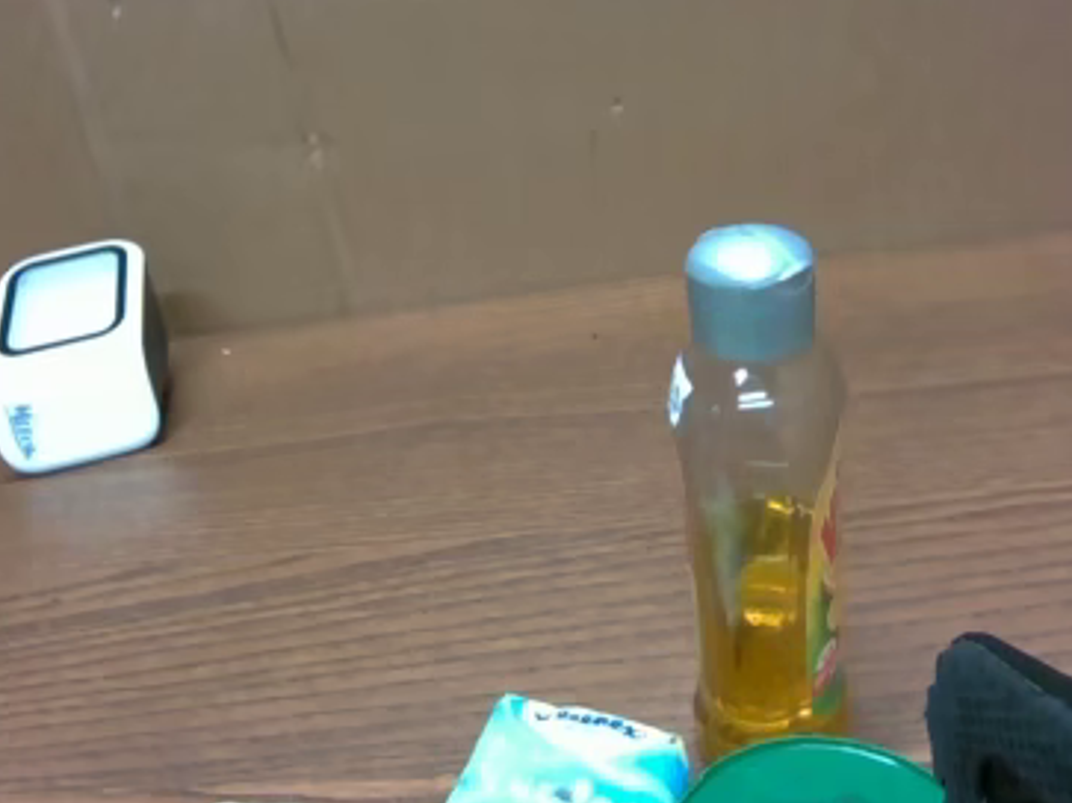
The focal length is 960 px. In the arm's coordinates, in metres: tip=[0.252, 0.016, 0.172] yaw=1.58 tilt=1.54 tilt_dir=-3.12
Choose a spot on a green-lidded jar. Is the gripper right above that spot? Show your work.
Green-lidded jar: pixel (813, 798)
Going straight down, the gripper lands: below the picture
Error right in the picture ≈ 0.051 m
Error up in the picture ≈ 0.060 m
Picture right, in the arm's axes = (cos(yaw), sin(yaw)) = (cos(1.58), sin(1.58)) = (-0.009, 1.000)
Picture up, in the arm's axes = (-sin(yaw), cos(yaw)) = (-1.000, -0.009)
Move = error right × picture right + error up × picture up = 0.051 × (-0.009, 1.000) + 0.060 × (-1.000, -0.009) = (-0.060, 0.050) m
Target = tip + move = (0.252, 0.016) + (-0.060, 0.050) = (0.192, 0.066) m
Distance to move = √((-0.060)² + 0.050²) = 0.078 m
Lined up (within 0.02 m)? 0.078 ≥ 0.02, so no
